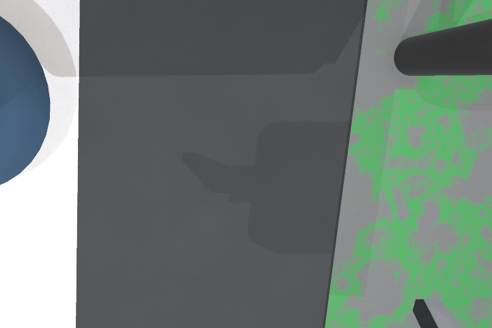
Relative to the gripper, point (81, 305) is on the left.
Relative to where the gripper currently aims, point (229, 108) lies 3 millimeters to the right and 8 millimeters up.
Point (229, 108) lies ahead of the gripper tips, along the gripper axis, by 125 millimeters.
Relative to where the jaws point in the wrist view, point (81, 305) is 99 millimeters down.
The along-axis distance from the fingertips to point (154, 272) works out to 100 millimeters.
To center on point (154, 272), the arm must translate left.
